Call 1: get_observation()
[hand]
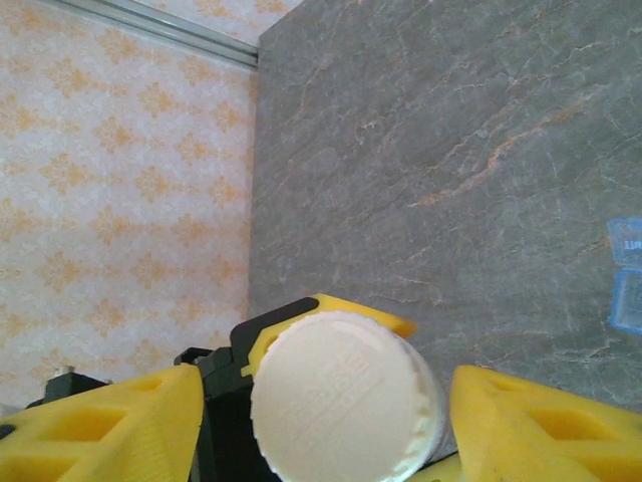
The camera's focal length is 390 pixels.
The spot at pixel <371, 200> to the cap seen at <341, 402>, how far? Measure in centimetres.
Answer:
around 37.8cm
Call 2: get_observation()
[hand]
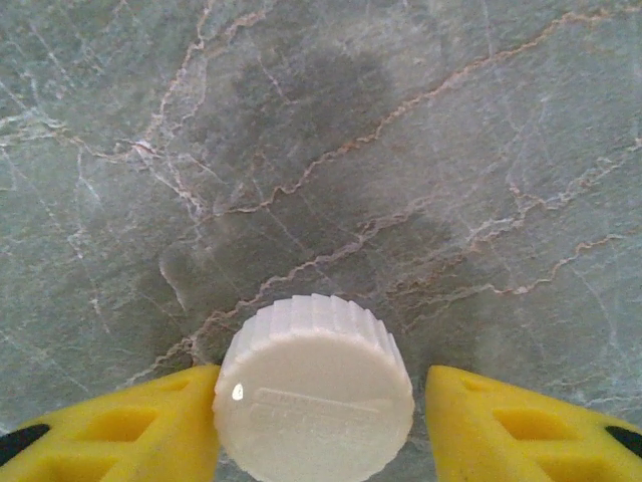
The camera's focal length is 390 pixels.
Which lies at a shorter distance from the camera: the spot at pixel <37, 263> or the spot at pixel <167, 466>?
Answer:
the spot at pixel <167, 466>
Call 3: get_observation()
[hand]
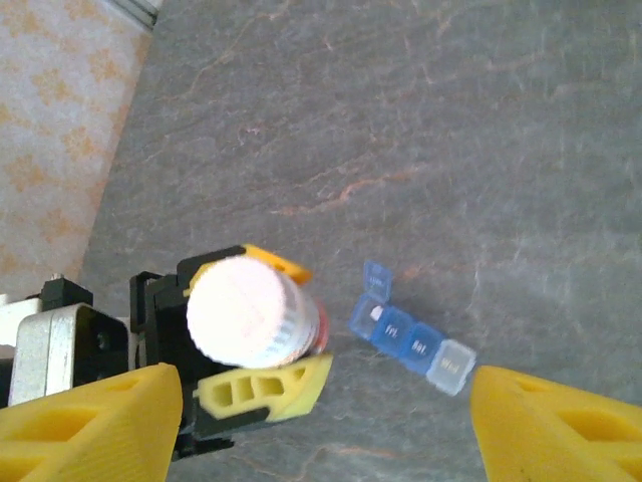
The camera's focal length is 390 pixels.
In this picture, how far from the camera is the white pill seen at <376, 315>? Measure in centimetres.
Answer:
around 37.3cm
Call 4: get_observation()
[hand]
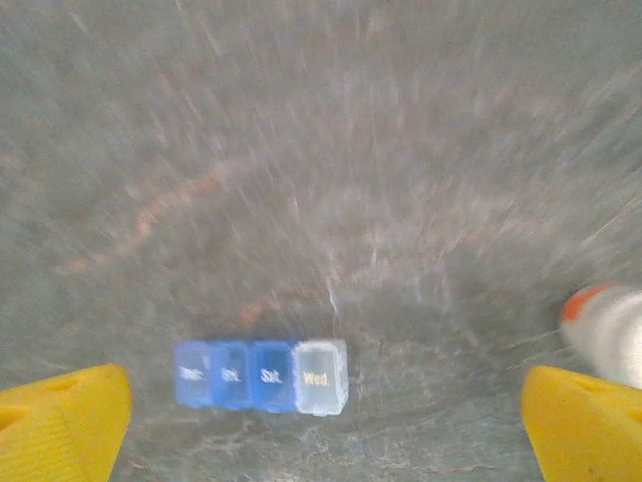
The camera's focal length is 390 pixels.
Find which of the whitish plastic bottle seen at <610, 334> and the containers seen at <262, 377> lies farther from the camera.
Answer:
the containers
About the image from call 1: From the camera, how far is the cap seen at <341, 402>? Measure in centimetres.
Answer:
around 9.5cm
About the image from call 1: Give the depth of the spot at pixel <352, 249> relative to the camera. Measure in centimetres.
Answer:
around 48.3cm
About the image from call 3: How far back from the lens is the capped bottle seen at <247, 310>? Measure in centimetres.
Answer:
around 14.7cm
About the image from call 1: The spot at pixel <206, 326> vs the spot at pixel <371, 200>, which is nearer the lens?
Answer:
the spot at pixel <371, 200>
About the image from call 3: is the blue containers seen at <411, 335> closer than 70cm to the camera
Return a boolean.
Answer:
true
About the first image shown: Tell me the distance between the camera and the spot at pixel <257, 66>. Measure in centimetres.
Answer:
around 74.7cm
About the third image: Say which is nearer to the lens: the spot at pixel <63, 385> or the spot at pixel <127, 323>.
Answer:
the spot at pixel <63, 385>
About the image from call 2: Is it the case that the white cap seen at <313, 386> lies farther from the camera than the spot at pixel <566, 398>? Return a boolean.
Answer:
false
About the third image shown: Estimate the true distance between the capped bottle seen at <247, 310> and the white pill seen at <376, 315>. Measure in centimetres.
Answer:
around 24.3cm
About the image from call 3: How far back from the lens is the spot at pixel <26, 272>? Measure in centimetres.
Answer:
around 62.6cm
